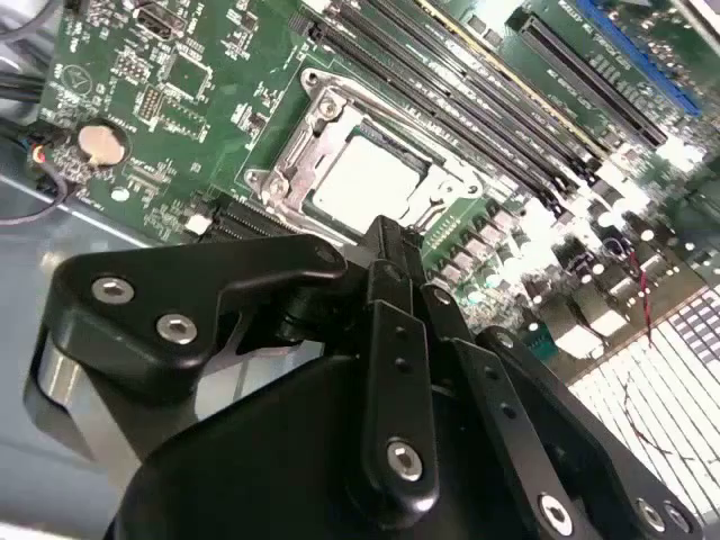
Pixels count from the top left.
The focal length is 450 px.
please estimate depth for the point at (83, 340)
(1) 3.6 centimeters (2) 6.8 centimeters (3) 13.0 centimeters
(2)
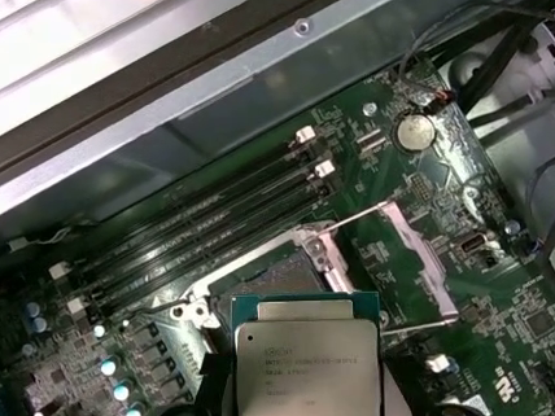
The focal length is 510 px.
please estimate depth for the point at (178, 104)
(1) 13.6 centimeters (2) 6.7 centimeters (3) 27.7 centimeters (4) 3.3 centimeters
(1)
